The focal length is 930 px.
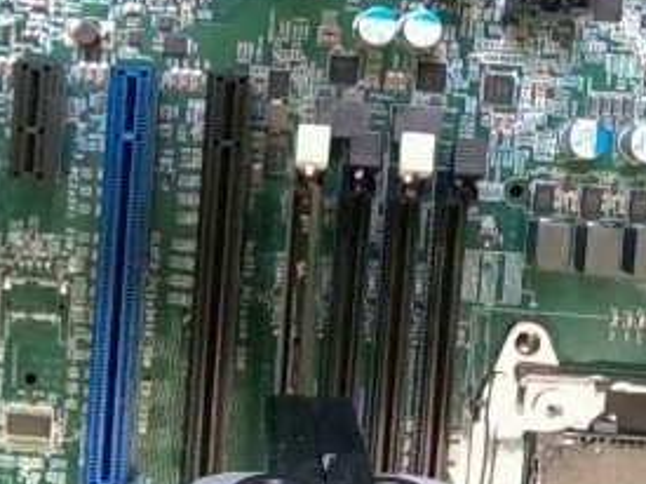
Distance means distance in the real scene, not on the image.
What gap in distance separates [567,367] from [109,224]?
0.103 metres

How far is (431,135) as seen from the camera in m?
0.183

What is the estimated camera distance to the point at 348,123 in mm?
193

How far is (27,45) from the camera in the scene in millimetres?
195

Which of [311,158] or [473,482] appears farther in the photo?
[473,482]

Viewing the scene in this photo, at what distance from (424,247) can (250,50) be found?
5.7cm

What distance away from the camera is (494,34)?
0.200m

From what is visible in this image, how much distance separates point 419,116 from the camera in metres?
0.194

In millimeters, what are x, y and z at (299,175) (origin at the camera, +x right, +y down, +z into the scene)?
(-5, -14, 189)

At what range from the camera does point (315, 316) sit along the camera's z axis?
0.666 ft

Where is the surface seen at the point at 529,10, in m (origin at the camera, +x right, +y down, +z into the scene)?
(0.042, -0.048, 0.192)

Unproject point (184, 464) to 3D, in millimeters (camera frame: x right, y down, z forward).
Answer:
(-30, 48, 203)

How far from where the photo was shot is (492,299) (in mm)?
206

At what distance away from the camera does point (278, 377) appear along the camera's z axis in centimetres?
20.3

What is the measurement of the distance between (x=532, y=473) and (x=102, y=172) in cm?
11.3

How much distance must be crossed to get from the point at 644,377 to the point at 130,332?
0.111 meters

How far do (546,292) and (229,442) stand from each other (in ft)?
0.250

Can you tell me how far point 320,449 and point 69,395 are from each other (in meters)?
0.086

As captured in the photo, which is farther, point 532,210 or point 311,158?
point 532,210

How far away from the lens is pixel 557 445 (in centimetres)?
20.8
